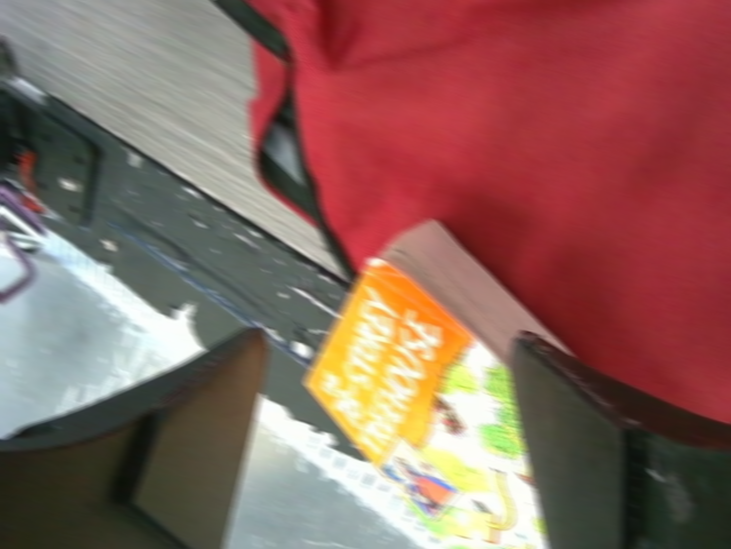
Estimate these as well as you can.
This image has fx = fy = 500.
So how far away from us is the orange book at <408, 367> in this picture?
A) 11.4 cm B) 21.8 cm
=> B) 21.8 cm
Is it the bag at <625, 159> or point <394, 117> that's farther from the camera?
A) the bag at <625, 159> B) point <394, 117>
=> B) point <394, 117>
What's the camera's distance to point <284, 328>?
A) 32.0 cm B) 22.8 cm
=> A) 32.0 cm
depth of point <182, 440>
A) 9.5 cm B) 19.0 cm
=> A) 9.5 cm
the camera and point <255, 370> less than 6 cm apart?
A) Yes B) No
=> B) No
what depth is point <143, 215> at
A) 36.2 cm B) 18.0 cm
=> A) 36.2 cm
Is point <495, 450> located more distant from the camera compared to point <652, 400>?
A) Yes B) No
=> A) Yes
